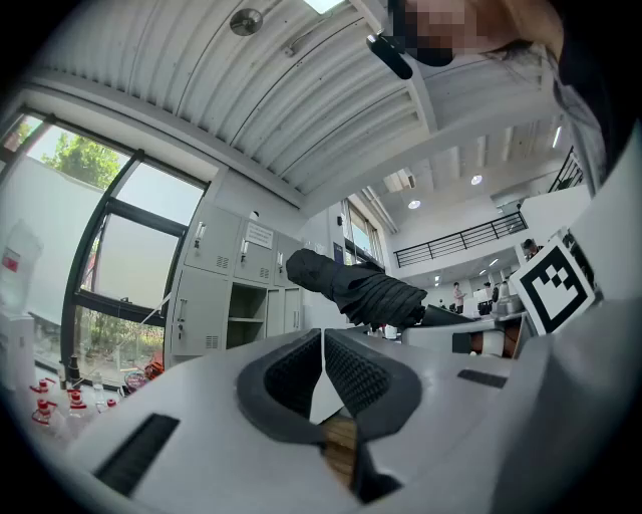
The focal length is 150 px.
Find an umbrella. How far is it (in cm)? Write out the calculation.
Location: (356, 290)
Endpoints: (346, 315), (361, 267)
Size in the image = √((361 − 346)² + (315 − 267)²) = 50 px
Physical size ≈ 7.1 cm
Depth = focal length × physical size ÷ size in the image = 150 × 7.1 ÷ 50 = 21.3 cm
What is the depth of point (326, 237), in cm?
255.9
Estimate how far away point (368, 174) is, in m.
1.55
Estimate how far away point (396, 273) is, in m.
5.94
